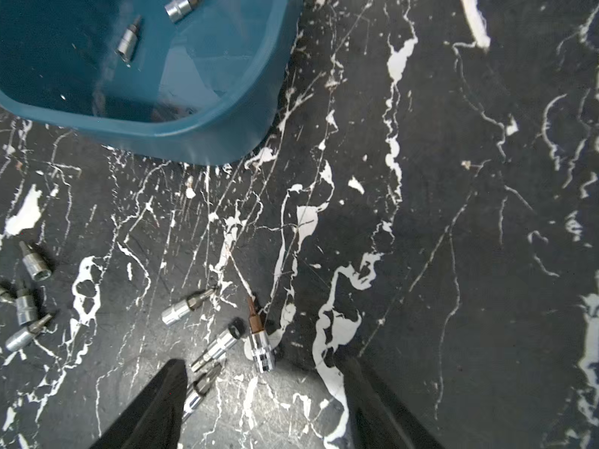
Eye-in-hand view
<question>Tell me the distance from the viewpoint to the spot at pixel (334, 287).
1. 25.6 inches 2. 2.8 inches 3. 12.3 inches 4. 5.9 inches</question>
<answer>4</answer>
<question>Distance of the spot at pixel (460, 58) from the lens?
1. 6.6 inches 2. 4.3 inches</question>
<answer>1</answer>
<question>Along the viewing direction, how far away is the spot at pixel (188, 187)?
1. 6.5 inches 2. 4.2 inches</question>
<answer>1</answer>
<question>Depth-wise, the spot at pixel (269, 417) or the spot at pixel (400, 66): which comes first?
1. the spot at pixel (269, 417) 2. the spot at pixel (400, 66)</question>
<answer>1</answer>
